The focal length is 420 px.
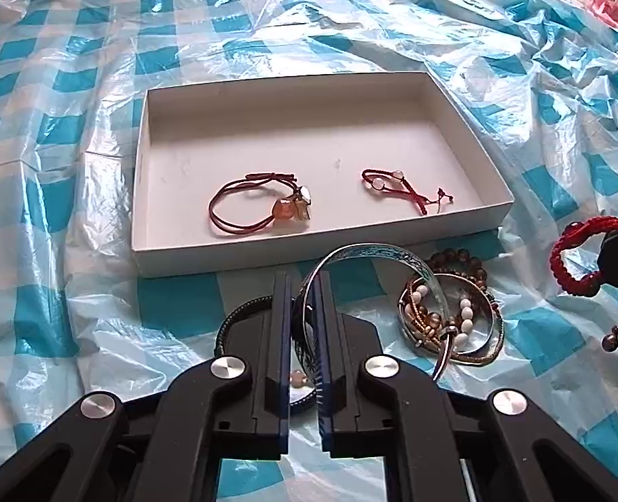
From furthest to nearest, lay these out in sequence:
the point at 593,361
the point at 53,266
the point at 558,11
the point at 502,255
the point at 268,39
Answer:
the point at 558,11 → the point at 268,39 → the point at 502,255 → the point at 53,266 → the point at 593,361

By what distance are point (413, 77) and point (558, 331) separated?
291 millimetres

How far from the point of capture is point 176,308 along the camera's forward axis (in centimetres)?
27.0

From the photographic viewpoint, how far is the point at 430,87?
0.403m

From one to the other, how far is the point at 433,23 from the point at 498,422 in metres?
0.650

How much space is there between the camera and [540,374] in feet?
0.774

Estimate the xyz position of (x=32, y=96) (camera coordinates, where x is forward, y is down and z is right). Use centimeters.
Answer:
(37.6, -16.3, -31.6)

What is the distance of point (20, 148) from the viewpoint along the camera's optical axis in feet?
1.046

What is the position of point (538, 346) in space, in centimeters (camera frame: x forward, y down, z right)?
(25.0, 7.1, 15.4)

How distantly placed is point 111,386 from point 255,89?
0.958 ft

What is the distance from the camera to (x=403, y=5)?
2.024 ft

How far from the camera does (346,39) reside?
50.1cm

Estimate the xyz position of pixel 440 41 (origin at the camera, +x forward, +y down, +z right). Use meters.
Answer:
(0.520, -0.290, 0.191)

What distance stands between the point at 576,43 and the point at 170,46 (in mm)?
661

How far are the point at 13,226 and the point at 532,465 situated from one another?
1.162 feet

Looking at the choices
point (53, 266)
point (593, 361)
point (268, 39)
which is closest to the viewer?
point (593, 361)

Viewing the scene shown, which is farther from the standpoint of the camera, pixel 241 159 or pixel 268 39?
pixel 268 39

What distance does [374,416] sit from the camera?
0.077 metres

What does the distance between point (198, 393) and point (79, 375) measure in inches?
7.99

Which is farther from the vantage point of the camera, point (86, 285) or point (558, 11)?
point (558, 11)

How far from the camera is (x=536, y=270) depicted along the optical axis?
311 mm

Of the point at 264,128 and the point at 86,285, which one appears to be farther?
the point at 264,128

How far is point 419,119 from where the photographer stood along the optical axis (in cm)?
40.7
